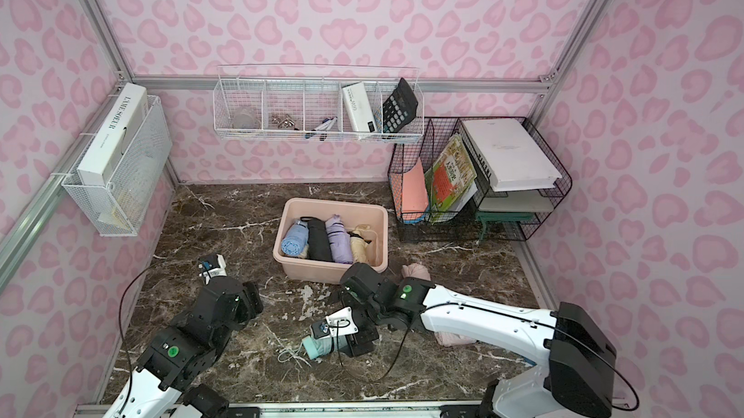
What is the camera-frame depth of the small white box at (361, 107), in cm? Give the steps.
Edge pixels: (353, 82), (369, 132)
Physical span ≈ 14.0 cm
Span in the image = √((369 - 353)² + (132 - 82)²) = 52 px
Focal length ≈ 340 px
Distance = focal length × physical span / span in the image = 340 × 14.0 / 52 = 91.5 cm
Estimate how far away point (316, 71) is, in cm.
97.0
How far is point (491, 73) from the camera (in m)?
0.97
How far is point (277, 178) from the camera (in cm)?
126.3
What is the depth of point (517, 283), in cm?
97.3
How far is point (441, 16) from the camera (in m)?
0.86
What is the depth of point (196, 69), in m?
0.96
